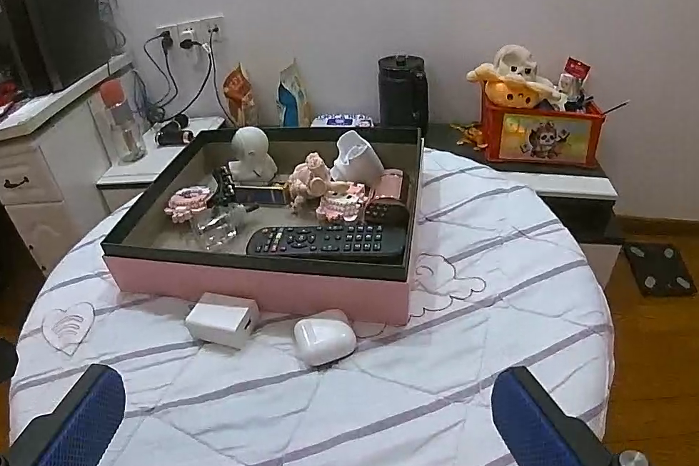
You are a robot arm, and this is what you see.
Operator: Which of the white bust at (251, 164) or the black remote leaves more empty space between itself and the bottom of the image?
Robot: the white bust
Operator: If the white charger block at (220, 318) is going to bump into the black remote by moving sideways, it has to move which way in the picture, right or left?
Robot: right
Operator: If this photo were rotated 180 degrees, which side would the white charger block at (220, 318) be on, right or left?
Robot: right
Operator: Would the lens need a longer focus distance for the white bust than for the white charger block at (220, 318)?
Robot: yes
